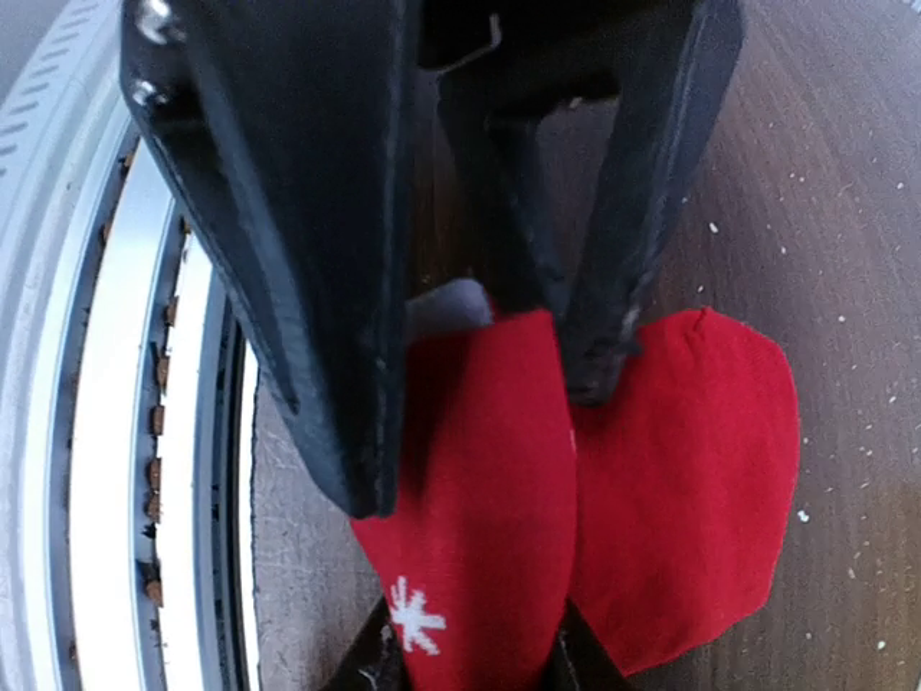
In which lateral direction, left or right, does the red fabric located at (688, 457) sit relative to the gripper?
right

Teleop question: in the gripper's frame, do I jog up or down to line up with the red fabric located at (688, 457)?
up

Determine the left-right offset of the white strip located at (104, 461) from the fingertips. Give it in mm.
left by 96

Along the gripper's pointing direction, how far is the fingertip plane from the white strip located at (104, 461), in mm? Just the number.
17

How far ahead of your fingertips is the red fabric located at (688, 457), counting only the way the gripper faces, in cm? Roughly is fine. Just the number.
2

